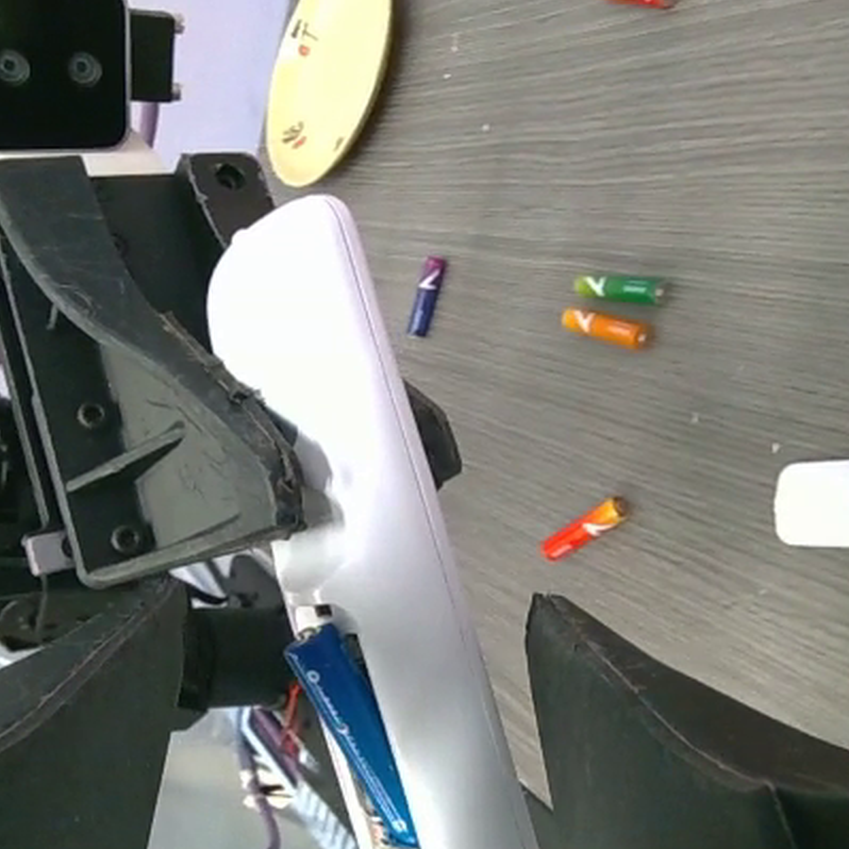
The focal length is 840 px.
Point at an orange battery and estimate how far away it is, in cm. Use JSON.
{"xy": [609, 511], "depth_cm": 32.7}
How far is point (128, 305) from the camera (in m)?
0.172
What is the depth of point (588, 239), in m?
0.358
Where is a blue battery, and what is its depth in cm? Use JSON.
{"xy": [320, 660], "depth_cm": 14.5}
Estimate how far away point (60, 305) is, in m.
0.171
